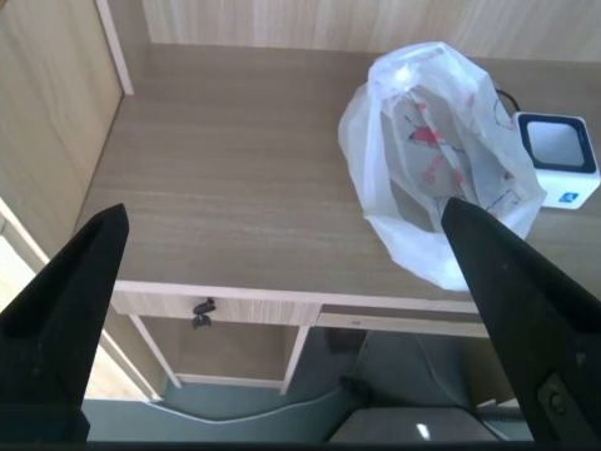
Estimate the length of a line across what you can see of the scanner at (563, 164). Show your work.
Physical size: about 12.3 cm
Opposite edges: (549, 115), (577, 209)
Apparent size = sqrt((577 - 549)^2 + (209 - 115)^2) = 98 px
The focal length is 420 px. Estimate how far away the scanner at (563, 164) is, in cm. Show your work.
Depth = focal length * physical size / apparent size = 420 * 12.3 / 98 = 52.7 cm
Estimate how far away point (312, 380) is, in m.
1.073
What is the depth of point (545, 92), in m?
0.658
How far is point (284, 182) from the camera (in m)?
0.552
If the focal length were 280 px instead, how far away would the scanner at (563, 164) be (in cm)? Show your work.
Depth = focal length * physical size / apparent size = 280 * 12.3 / 98 = 35.1 cm
